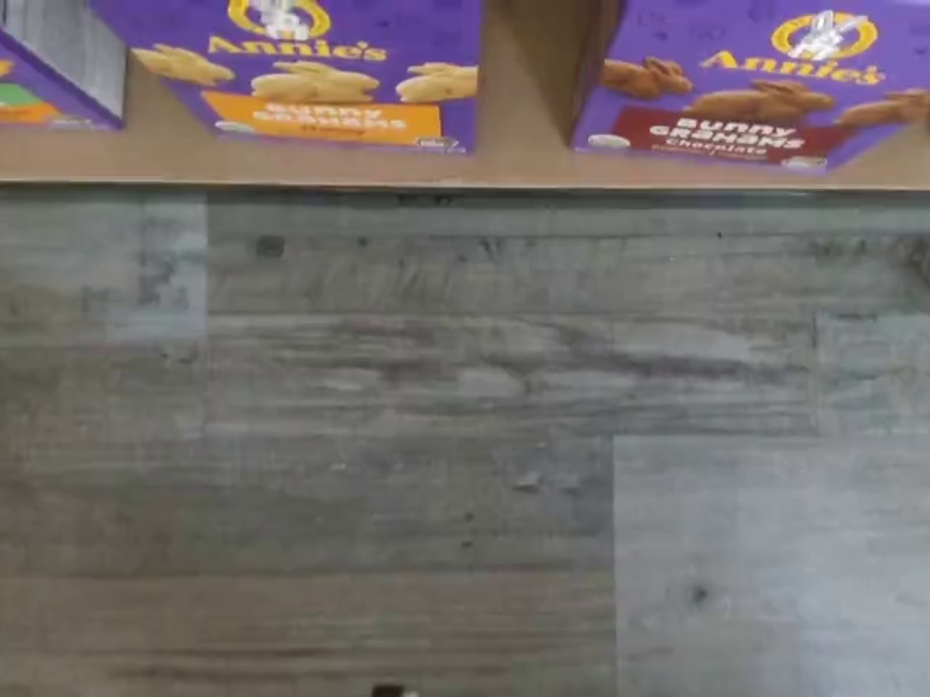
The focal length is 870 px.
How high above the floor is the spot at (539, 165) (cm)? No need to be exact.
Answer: It's 7cm up.
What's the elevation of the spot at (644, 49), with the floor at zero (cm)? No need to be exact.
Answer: Its height is 21cm.
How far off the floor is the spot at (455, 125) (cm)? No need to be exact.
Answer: It's 12cm up.
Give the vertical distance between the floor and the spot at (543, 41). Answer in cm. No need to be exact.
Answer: It's 7cm up.
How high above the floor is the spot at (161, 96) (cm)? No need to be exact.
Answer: Its height is 7cm.
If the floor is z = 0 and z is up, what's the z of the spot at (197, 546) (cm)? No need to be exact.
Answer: It's 0cm up.
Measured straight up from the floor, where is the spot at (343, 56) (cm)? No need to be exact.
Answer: Its height is 21cm.
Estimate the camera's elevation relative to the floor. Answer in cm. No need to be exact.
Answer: The camera is at 54cm.
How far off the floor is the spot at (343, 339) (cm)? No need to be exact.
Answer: Its height is 0cm.
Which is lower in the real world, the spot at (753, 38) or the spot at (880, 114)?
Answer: The spot at (880, 114) is lower.
